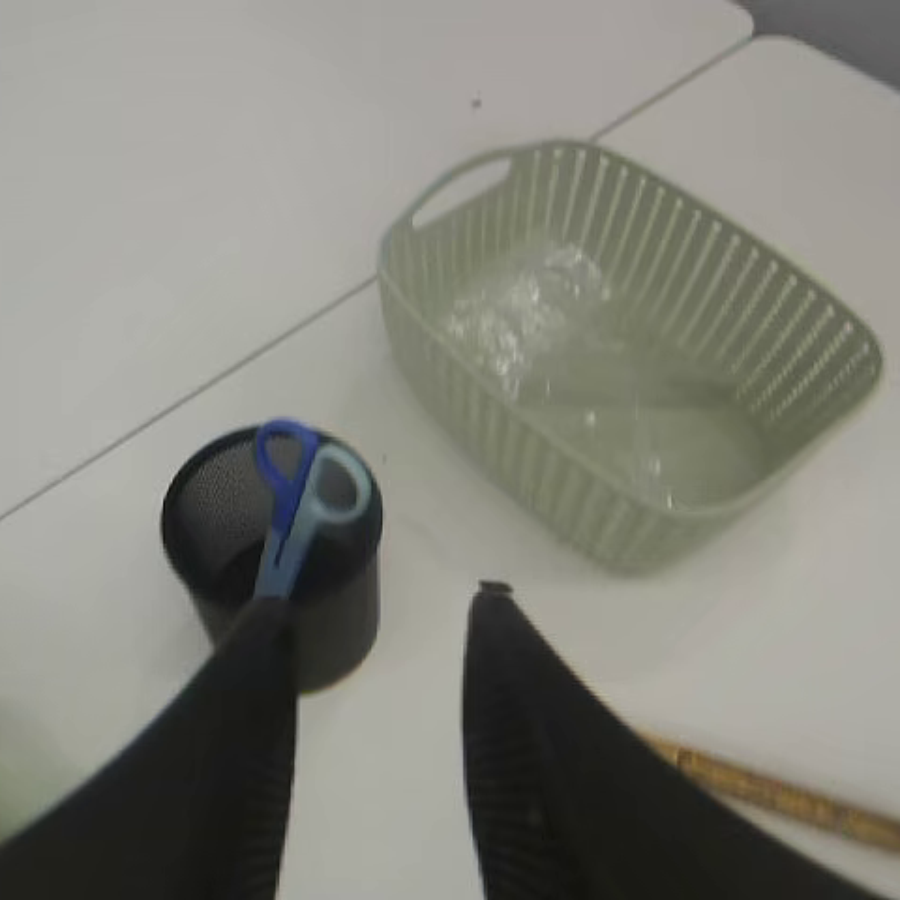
the blue scissors located at x=300, y=509 left/right of gripper ... left
forward reach from the jaw tips to the blue scissors located at x=300, y=509 (centimetres) ... 21.5
